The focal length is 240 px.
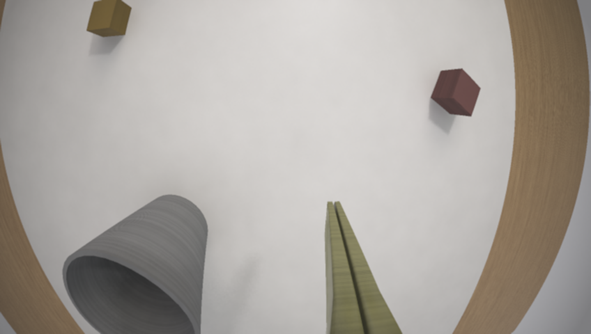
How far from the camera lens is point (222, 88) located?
17.3 cm

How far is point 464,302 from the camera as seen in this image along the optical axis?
31.2 centimetres

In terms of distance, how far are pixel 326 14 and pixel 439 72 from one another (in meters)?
0.13

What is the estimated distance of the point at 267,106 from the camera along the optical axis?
0.599ft

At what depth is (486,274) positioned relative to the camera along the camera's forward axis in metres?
1.54

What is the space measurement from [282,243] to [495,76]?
0.32m

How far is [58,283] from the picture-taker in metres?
0.19

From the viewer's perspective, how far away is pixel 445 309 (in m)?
0.30

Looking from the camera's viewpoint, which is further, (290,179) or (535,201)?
(535,201)

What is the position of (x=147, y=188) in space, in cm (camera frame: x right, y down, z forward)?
(-13.2, 2.0, 18.3)

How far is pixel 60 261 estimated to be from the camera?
0.18m

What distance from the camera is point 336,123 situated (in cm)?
19.4

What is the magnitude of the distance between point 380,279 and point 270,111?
8.82 inches

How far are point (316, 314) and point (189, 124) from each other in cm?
25.0

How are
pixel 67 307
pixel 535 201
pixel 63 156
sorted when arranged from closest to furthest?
pixel 63 156 → pixel 67 307 → pixel 535 201

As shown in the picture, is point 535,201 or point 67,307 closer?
point 67,307

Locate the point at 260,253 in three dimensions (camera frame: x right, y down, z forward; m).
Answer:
(-0.034, 0.083, 0.215)

